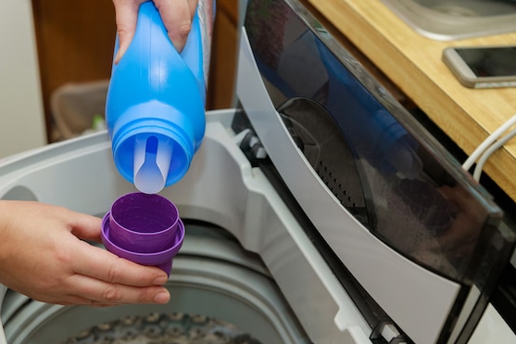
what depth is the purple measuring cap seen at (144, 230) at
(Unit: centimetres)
Roughly 85.1 cm from the viewpoint.
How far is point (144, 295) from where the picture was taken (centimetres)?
Somewhere near 80.5 cm.
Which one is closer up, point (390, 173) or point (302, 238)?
It looks like point (390, 173) is nearer.
